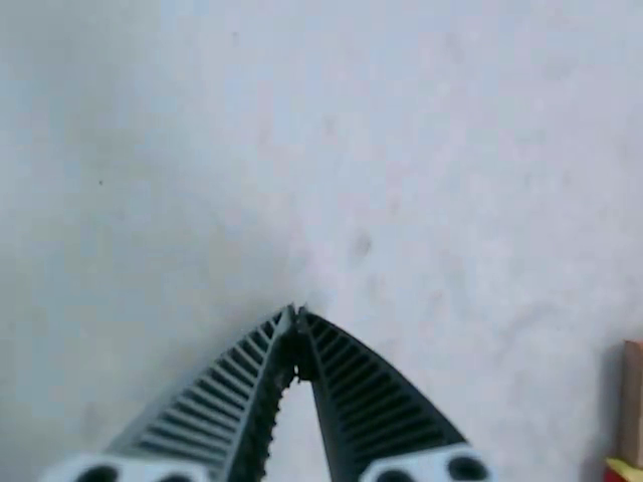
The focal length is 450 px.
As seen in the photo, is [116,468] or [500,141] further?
[500,141]

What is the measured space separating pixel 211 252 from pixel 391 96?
0.07 metres

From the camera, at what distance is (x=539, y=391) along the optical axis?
0.14m

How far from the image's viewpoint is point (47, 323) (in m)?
0.14

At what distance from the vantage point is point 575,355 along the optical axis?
0.14m

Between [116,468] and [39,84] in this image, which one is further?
[39,84]

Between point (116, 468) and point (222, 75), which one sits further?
point (222, 75)

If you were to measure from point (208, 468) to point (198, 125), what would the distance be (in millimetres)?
105

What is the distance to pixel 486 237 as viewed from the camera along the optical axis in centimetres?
14.0

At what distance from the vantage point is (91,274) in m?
0.14

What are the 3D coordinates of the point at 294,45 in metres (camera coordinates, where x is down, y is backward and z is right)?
(-0.064, -0.147, -0.009)

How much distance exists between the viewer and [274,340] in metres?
0.11

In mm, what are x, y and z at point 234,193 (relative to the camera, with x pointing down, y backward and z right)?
(-16, -144, -28)

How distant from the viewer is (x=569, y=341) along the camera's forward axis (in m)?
0.14

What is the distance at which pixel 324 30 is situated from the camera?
0.15 meters

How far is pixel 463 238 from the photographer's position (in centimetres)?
14.0

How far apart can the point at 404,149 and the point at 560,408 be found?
9.1cm

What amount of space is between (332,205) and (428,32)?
6.3cm

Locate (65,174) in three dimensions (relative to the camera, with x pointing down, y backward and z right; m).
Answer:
(-0.022, -0.147, -0.082)

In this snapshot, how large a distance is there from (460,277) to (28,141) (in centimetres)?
14.5

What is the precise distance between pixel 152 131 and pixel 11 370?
8.8cm
